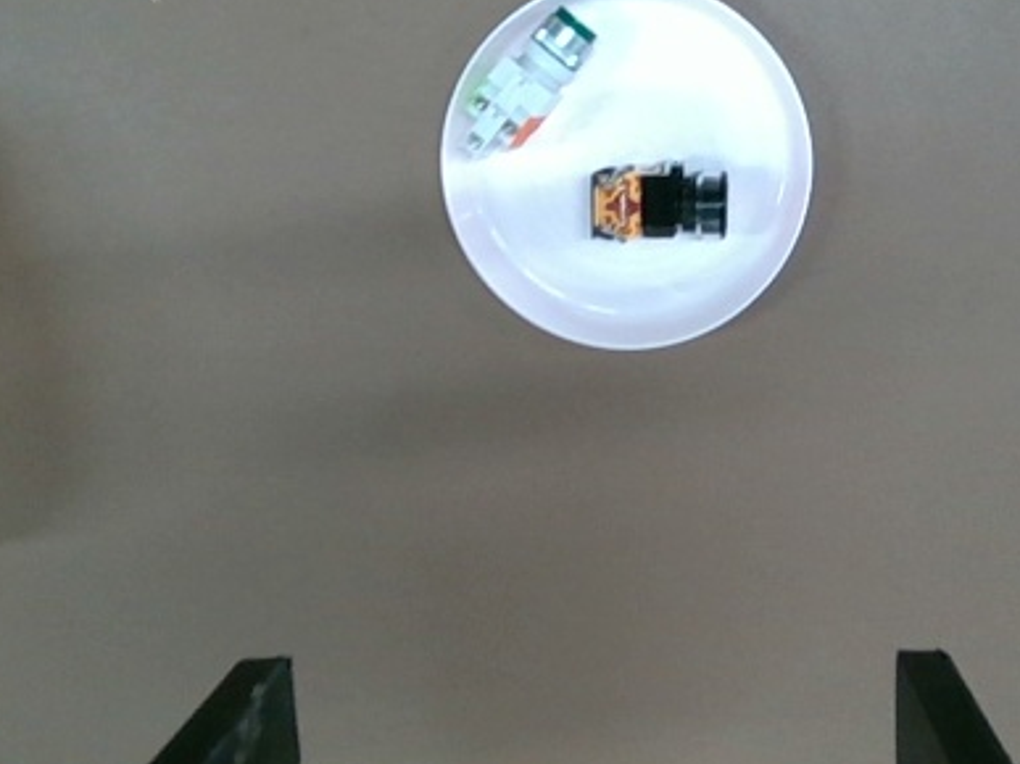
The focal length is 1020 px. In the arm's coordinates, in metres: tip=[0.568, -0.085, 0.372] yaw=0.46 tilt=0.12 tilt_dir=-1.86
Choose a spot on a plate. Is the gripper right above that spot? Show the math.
Plate: pixel (736, 272)
Where the gripper would land: (694, 269)
Error right in the picture ≈ 0.022 m
Error up in the picture ≈ -0.001 m
Picture right, in the arm's axes = (cos(yaw), sin(yaw)) = (cos(0.46), sin(0.46)) = (0.896, 0.444)
Picture up, in the arm's axes = (-sin(yaw), cos(yaw)) = (-0.444, 0.896)
Move = error right * picture right + error up * picture up = 0.022 * (0.896, 0.444) + (-0.001) * (-0.444, 0.896) = (0.020, 0.009) m
Goal = tip + move = (0.568, -0.085) + (0.020, 0.009) = (0.588, -0.076) m
Distance to move = sqrt(0.020^2 + 0.009^2) = 0.022 m
Lined up (within 0.02 m)? 0.022 >= 0.02, so no
